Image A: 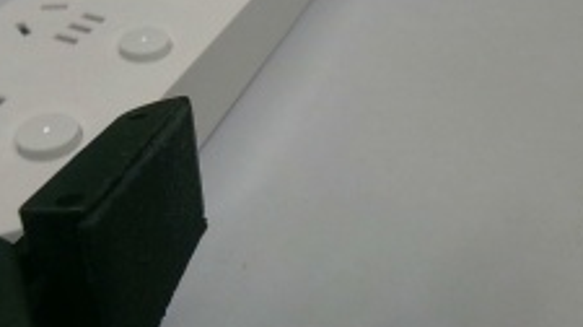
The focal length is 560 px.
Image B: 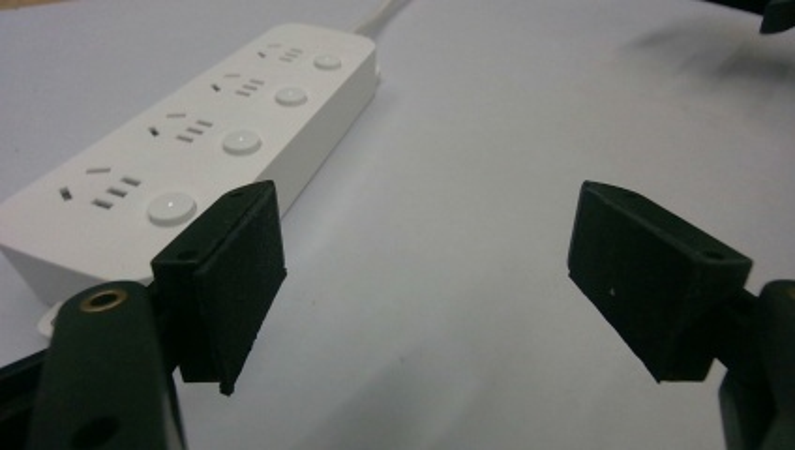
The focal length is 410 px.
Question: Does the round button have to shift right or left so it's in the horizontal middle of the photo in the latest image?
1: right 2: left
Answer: 1

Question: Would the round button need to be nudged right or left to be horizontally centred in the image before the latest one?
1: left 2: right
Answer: 2

